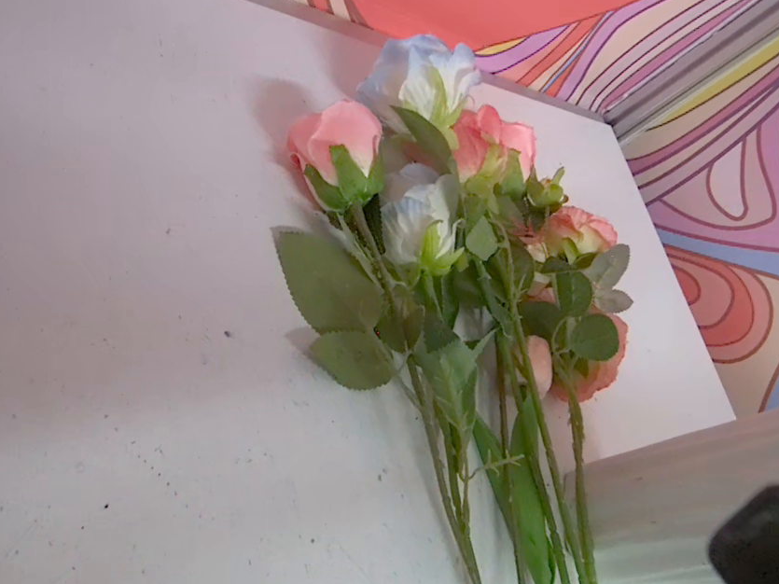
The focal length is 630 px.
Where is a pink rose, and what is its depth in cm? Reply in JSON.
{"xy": [346, 124], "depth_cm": 36.0}
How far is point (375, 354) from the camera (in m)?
0.345
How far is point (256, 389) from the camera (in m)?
0.308
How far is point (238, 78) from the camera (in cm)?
38.8
